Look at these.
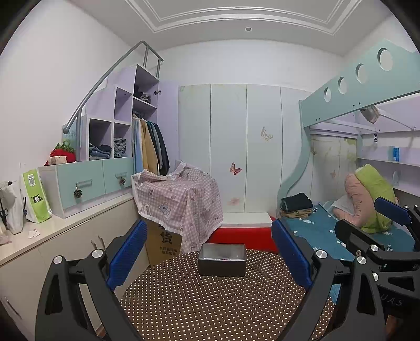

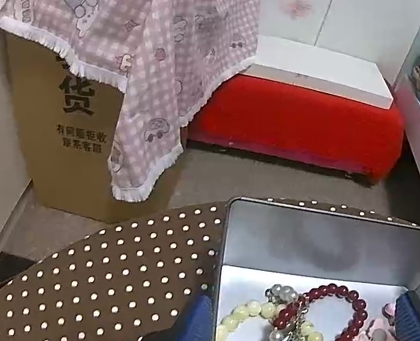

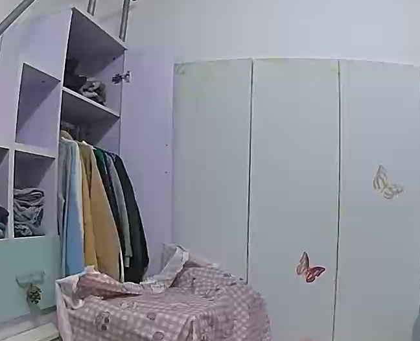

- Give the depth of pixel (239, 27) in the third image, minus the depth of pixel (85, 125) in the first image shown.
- 122 cm
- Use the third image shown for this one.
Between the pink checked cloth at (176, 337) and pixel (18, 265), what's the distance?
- About 55 cm
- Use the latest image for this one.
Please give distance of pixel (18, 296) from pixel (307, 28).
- About 172 cm
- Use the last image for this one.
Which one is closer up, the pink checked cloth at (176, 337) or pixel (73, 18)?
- The pink checked cloth at (176, 337)
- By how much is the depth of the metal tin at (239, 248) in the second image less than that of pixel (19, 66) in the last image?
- 99 cm
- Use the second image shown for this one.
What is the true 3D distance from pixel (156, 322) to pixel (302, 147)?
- About 118 cm
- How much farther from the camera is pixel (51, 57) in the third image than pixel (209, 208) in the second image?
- 120 cm
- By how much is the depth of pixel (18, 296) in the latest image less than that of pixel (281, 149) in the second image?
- 24 cm
